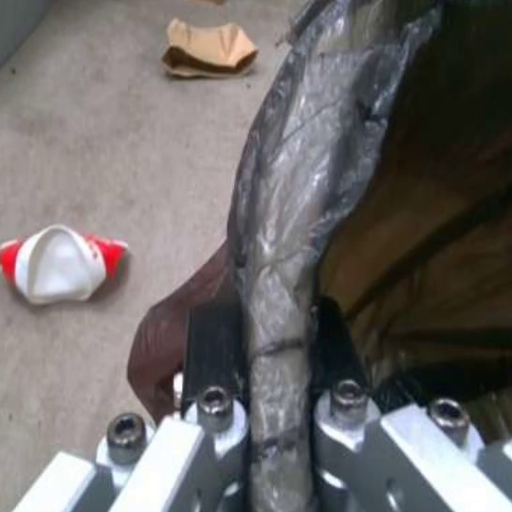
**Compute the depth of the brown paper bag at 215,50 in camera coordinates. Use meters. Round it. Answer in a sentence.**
The camera sees the brown paper bag at 215,50 at a depth of 0.97 meters.

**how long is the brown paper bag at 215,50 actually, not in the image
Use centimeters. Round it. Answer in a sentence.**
In the real world, the longest dimension of the brown paper bag at 215,50 is about 19 centimeters.

